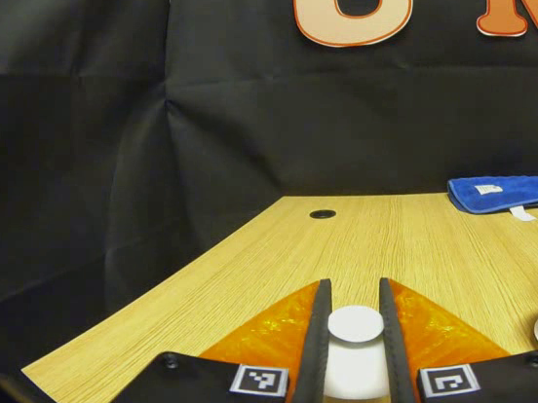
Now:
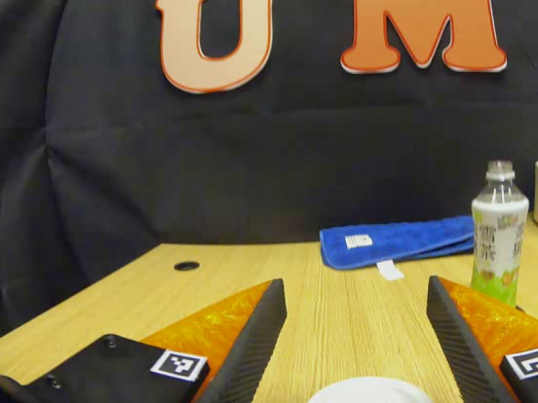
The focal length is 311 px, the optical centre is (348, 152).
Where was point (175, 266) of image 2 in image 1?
[311, 214]
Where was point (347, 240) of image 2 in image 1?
[478, 188]
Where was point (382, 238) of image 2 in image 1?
[509, 187]
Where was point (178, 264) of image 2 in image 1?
[313, 212]
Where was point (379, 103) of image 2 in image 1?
[509, 65]
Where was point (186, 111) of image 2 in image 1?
[323, 65]
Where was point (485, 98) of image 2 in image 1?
out of view
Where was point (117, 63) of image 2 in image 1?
[244, 19]
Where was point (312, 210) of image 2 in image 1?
[442, 161]
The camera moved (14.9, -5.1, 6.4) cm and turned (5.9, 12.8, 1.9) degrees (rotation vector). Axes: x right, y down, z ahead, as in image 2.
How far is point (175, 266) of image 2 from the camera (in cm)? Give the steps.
Match in image 1: (311, 214)
Lens distortion: too large to triangulate
Depth ≈ 55.3 cm
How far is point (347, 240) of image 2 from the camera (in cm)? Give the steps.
Match in image 1: (478, 188)
Lens distortion: too large to triangulate
Depth ≈ 63.7 cm
